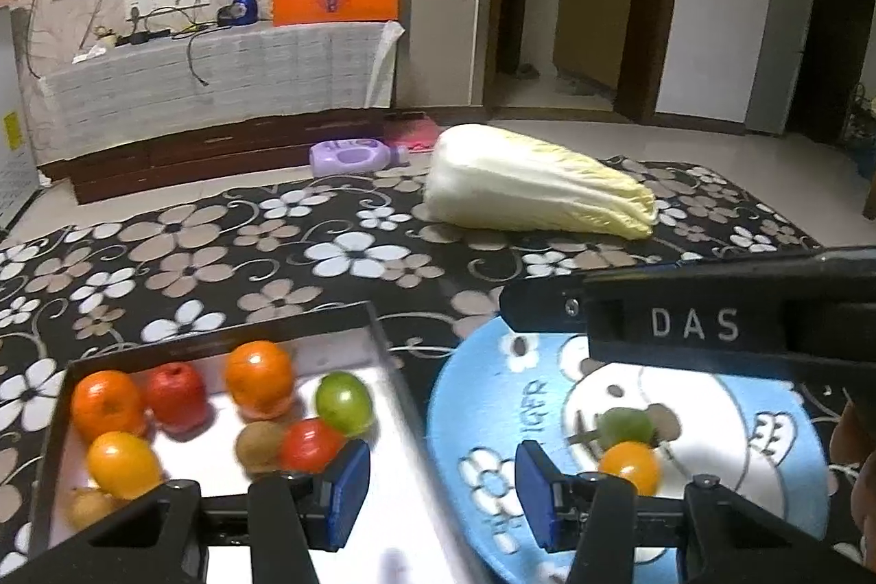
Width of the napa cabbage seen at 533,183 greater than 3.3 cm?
Yep
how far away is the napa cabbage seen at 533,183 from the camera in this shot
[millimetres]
389 mm from the camera.
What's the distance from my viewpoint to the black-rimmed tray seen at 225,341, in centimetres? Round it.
The depth is 25 cm.
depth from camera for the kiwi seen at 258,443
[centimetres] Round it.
I'd estimate 22 cm.
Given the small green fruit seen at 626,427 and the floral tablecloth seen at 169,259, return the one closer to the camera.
The small green fruit, it seems.
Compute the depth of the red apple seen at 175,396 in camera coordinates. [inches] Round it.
Around 9 in.
